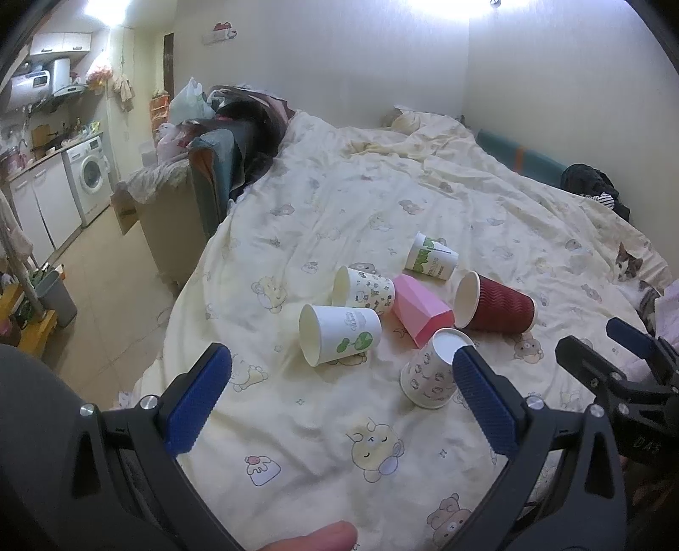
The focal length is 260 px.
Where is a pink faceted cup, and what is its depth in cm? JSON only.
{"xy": [420, 310], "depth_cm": 31.1}
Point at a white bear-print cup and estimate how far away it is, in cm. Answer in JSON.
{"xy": [433, 369], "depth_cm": 23.1}
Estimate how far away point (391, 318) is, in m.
0.361
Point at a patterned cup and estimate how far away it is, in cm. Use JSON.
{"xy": [365, 292], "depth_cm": 32.9}
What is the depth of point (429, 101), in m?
1.490
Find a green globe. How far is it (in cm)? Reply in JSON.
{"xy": [363, 341], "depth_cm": 28.4}
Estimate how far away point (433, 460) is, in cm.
19.7
